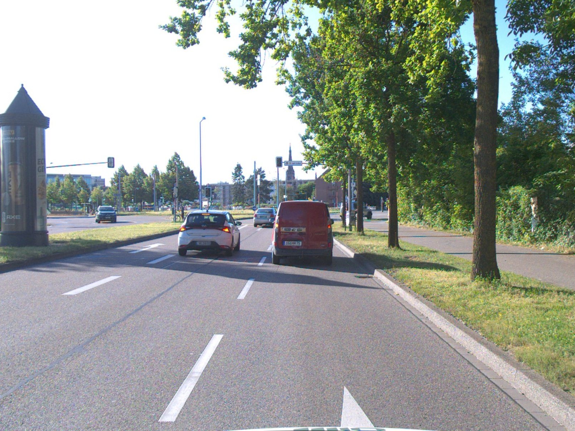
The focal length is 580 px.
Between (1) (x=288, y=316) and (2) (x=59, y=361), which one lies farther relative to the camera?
(1) (x=288, y=316)

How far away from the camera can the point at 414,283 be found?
11.0 meters

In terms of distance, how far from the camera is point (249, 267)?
621 inches

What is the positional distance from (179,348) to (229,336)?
856 millimetres

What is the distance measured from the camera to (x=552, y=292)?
9.64 meters

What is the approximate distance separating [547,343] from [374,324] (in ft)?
8.46

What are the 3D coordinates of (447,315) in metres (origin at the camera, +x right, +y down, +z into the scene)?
(2.21, 1.32, 7.94)

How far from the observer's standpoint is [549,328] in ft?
21.9

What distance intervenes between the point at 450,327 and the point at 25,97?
1784 centimetres

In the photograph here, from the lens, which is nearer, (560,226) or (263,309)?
(263,309)

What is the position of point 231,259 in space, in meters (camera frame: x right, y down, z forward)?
(-1.74, 1.31, 18.09)

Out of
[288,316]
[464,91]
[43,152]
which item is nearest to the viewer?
[288,316]

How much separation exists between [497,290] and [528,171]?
57.7 ft

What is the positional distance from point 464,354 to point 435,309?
85.2 inches

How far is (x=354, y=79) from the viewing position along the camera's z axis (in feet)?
59.6

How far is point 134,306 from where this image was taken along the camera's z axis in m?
9.32

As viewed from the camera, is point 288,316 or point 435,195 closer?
point 288,316

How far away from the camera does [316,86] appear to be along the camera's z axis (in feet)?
98.1

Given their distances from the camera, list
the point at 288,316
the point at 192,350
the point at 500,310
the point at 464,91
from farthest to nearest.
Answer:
the point at 464,91, the point at 288,316, the point at 500,310, the point at 192,350

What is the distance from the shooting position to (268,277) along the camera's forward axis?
13.6m

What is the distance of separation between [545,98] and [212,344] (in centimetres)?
1261

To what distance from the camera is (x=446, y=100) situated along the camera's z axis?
1758 centimetres

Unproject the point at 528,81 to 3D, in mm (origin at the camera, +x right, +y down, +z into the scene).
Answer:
(6730, -3568, 15980)
